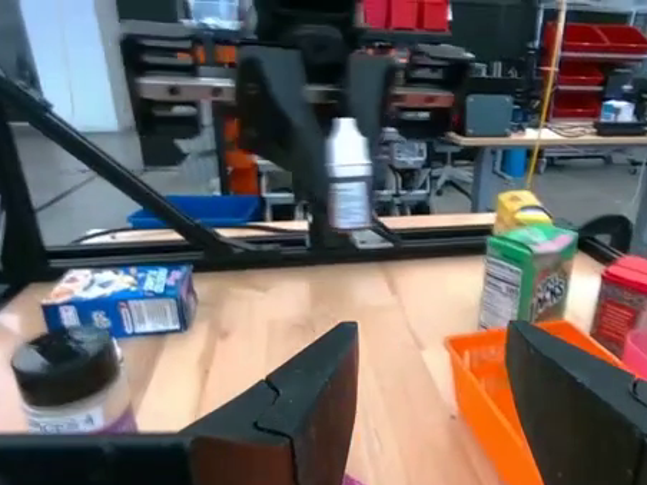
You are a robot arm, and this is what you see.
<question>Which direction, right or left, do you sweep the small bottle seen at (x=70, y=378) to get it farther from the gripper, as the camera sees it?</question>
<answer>left</answer>
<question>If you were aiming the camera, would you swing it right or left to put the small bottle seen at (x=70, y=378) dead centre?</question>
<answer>left</answer>
